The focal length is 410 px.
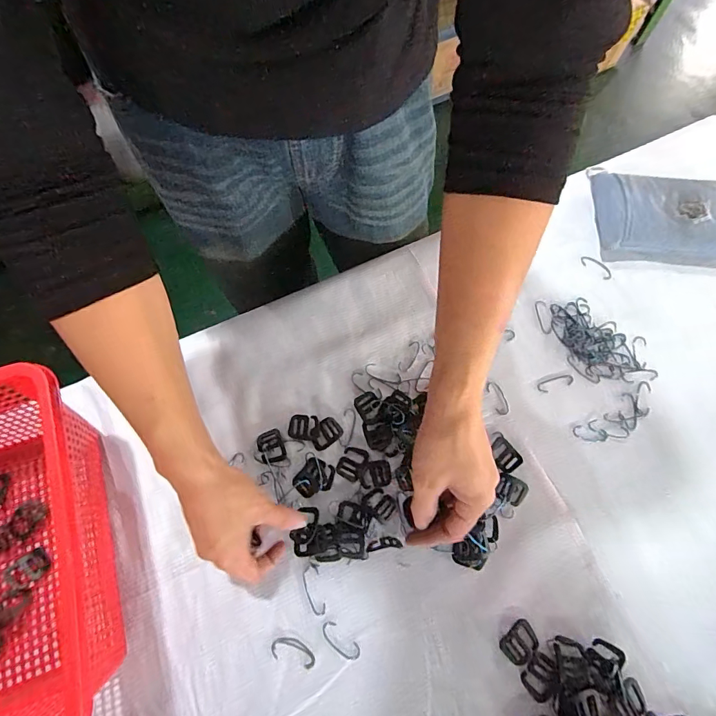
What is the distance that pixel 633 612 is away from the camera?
36.8 centimetres

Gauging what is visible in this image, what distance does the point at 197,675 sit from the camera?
35.2 cm

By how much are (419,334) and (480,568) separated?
0.790ft

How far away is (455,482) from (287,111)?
31.1 centimetres

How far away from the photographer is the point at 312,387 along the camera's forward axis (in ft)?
1.455

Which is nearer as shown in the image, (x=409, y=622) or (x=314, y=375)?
(x=409, y=622)

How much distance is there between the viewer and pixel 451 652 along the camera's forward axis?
36.1 cm

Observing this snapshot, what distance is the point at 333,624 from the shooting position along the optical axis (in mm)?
366

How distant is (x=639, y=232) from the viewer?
0.484 metres

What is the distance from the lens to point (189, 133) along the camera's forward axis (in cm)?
33.8

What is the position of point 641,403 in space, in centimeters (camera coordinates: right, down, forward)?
(30.1, 4.8, 43.7)

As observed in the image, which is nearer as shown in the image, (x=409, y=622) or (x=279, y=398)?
(x=409, y=622)

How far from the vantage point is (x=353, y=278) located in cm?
48.8

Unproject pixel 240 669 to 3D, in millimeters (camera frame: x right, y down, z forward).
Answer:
(-101, 267, 354)

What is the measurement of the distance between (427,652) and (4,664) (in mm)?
363

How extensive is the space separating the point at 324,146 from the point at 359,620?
42.7 cm

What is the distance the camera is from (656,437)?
42.5cm

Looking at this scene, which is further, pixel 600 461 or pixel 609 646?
pixel 600 461

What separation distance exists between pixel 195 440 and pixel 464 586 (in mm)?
275

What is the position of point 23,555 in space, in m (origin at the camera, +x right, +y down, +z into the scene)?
(-0.311, 0.183, 0.383)

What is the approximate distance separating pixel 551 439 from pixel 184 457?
348mm
